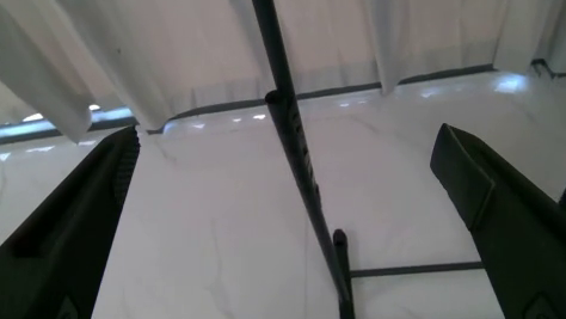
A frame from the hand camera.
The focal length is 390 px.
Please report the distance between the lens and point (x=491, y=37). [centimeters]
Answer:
134.2 cm.
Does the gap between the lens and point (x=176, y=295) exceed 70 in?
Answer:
No.
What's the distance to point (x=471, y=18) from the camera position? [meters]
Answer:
1.299 m.
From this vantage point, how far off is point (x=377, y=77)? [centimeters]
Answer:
144.6 cm.
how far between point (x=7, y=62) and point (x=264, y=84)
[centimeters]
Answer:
95.2 cm.
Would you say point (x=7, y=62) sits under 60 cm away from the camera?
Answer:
No.
